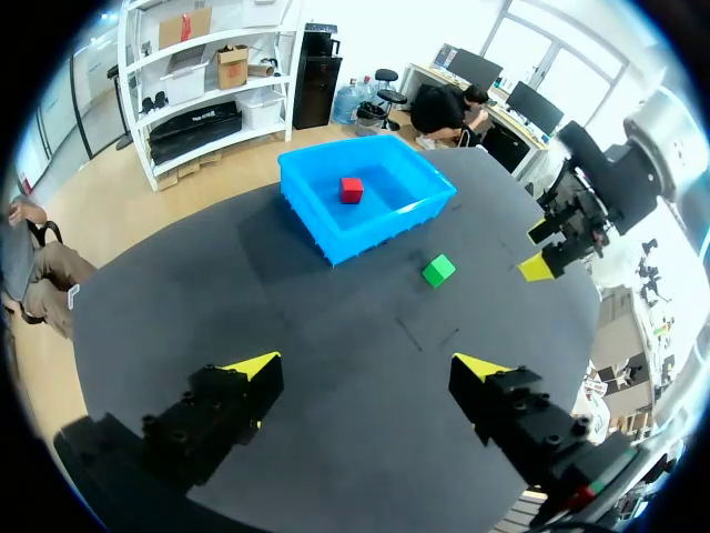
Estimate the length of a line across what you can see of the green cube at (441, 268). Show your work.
Real size: about 4.2 cm
Edge pixels: (427, 280), (450, 261)
Apparent size = sqrt((450 - 427)^2 + (280 - 261)^2) = 30 px
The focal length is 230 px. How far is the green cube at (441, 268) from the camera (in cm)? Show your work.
Distance = focal length * real size / apparent size = 230 * 4.2 / 30 = 32.2 cm
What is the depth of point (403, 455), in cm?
19.9
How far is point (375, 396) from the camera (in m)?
0.229
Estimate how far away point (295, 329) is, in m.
0.246
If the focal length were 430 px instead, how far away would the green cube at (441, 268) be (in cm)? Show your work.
Distance = focal length * real size / apparent size = 430 * 4.2 / 30 = 60.2 cm
